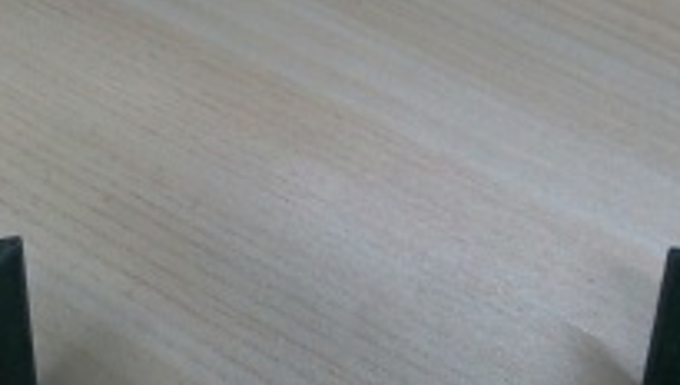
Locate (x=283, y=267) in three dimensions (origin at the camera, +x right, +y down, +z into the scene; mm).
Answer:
(-12, 16, 155)

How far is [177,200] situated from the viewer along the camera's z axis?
0.161 m

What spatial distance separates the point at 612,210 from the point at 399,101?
0.055 m

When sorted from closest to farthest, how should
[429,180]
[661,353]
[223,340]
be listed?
1. [661,353]
2. [223,340]
3. [429,180]

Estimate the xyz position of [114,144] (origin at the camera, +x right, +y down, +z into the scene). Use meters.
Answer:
(-0.054, -0.011, 0.167)

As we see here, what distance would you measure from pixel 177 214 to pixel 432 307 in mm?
59

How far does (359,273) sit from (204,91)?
0.061 metres

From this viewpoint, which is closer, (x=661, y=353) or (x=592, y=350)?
(x=661, y=353)

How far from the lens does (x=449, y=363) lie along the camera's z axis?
0.147 m

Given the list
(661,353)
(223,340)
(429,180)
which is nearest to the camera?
(661,353)

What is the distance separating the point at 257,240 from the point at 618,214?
0.082 metres

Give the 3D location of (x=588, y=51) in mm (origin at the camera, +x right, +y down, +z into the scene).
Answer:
(64, -37, 197)

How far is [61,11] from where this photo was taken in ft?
0.618

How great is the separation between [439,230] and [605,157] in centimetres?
4.7

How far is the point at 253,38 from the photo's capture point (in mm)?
189

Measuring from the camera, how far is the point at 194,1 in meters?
0.194

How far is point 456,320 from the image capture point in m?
0.152

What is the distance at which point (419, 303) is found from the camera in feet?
0.503

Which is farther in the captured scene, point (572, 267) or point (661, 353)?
point (572, 267)

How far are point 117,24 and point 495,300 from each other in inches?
4.63

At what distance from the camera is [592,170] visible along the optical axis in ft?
0.578

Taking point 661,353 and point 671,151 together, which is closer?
point 661,353

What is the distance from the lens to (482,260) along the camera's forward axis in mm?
161
